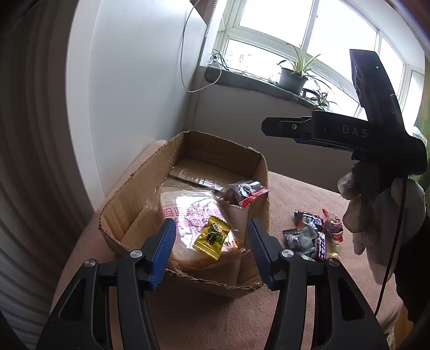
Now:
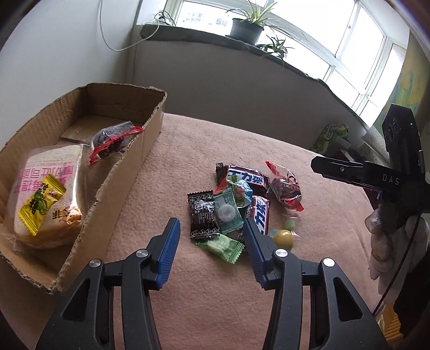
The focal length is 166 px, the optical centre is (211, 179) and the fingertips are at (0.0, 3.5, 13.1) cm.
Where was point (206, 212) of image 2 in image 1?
[295, 241]
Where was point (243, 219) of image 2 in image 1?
[314, 246]
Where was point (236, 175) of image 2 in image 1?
[308, 218]
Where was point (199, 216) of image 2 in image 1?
[292, 244]
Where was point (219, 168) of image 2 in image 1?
[297, 214]
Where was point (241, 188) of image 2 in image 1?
[311, 227]
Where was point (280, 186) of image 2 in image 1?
[330, 225]
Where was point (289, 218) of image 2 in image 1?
[335, 246]
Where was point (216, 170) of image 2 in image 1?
[295, 214]
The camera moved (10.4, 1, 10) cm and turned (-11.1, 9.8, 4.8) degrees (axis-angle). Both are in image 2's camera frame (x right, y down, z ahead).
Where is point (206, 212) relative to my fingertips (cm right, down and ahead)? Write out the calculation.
Same point in image 1: (295, 241)
Lens distortion: too large to triangulate
Estimated depth: about 16.3 cm
Right of the camera = (x - centre x) * depth / focal length = (206 - 211) * 16.3 / 166 = -0.5 cm
Down from the camera = (y - centre y) * depth / focal length = (212 - 179) * 16.3 / 166 = 3.2 cm
From the fingertips = (right, down, depth) - fingertips = (-0.5, 3.2, 16.3) - (0.0, 3.5, 13.1) = (-0.5, -0.3, 3.2) cm
If I closed now, would that point be between the fingertips? no
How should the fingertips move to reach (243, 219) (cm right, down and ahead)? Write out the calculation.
Same point in image 1: (314, 246)
Lens distortion: too large to triangulate
Estimated depth: about 16.9 cm
Right of the camera = (x - centre x) * depth / focal length = (243 - 211) * 16.9 / 166 = 3.3 cm
Down from the camera = (y - centre y) * depth / focal length = (219 - 179) * 16.9 / 166 = 4.1 cm
From the fingertips = (right, down, depth) - fingertips = (3.3, 4.1, 16.9) - (0.0, 3.5, 13.1) = (3.3, 0.6, 3.8) cm
If I closed now, would that point be between the fingertips? no
